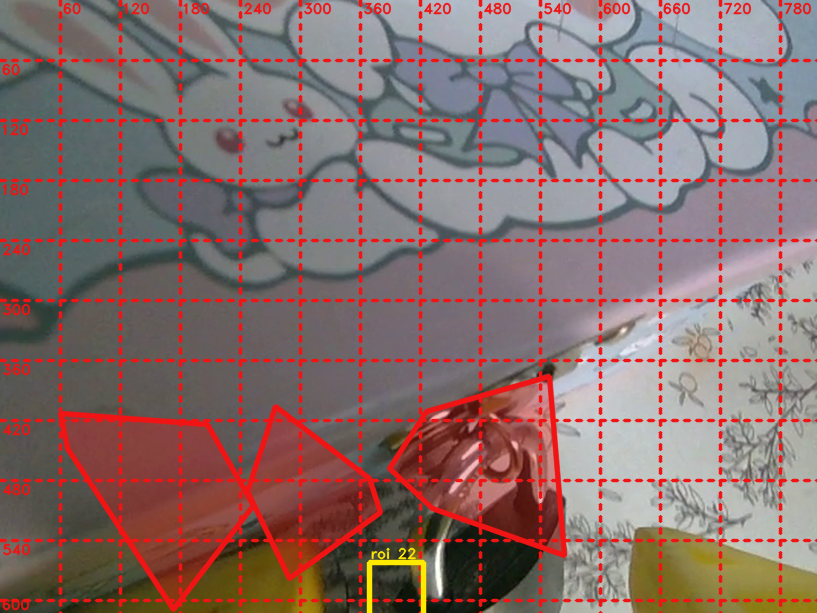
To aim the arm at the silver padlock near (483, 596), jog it 0.1 cm right and 0.0 cm down.
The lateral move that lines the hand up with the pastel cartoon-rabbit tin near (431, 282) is 0.5 cm left.
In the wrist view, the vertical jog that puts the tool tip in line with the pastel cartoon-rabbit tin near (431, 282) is 5.3 cm up.
